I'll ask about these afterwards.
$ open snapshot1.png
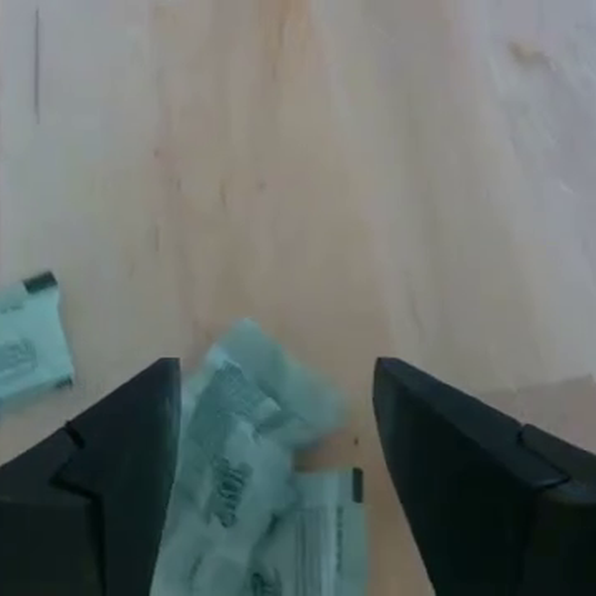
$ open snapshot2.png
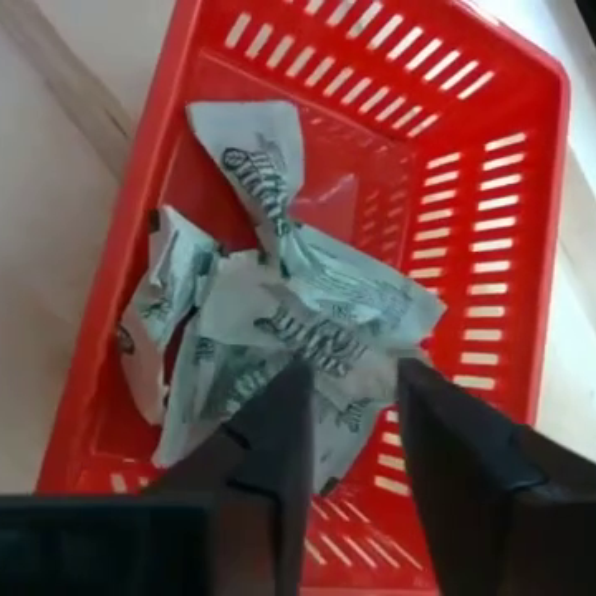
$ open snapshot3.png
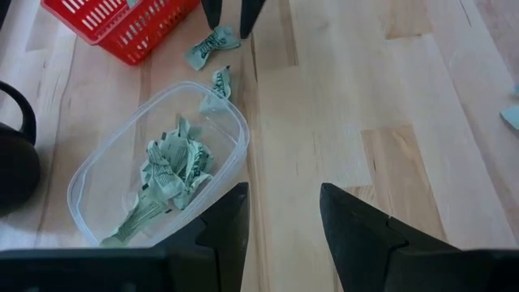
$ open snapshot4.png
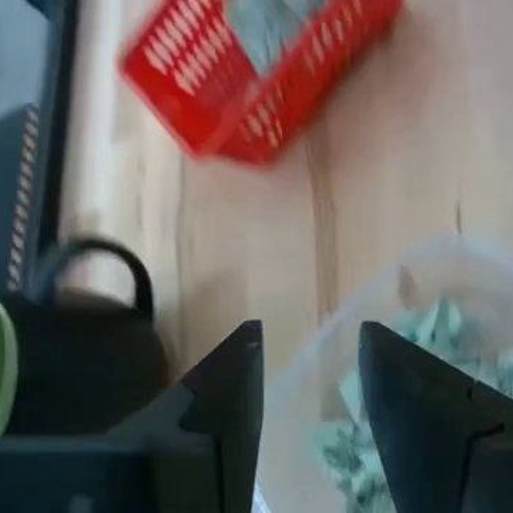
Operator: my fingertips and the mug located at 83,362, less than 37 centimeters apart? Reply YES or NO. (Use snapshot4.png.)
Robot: YES
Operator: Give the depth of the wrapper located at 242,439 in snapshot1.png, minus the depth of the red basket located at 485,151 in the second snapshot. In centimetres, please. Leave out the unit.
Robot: -6.3
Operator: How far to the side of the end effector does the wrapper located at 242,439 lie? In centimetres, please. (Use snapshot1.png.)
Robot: 1.0 left
